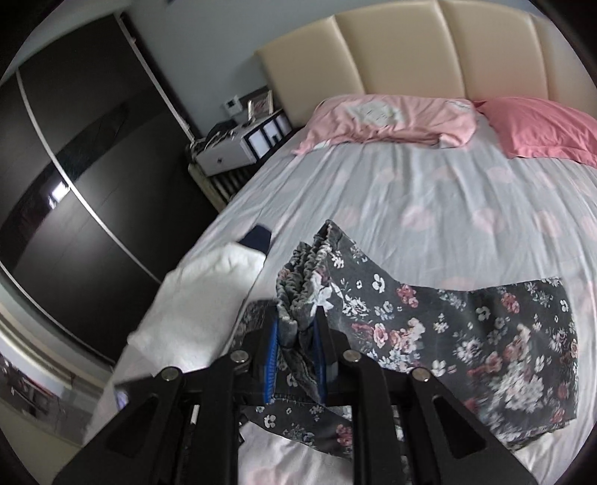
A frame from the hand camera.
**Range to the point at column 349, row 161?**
Approx. 64.9 centimeters

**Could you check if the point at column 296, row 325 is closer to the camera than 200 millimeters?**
Yep

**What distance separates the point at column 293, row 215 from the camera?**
Approx. 57.2 centimeters

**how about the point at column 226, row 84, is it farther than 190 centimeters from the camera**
Nope

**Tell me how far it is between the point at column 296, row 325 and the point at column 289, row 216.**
Approx. 48.7 centimeters

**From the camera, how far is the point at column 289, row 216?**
Approx. 57.6 centimeters

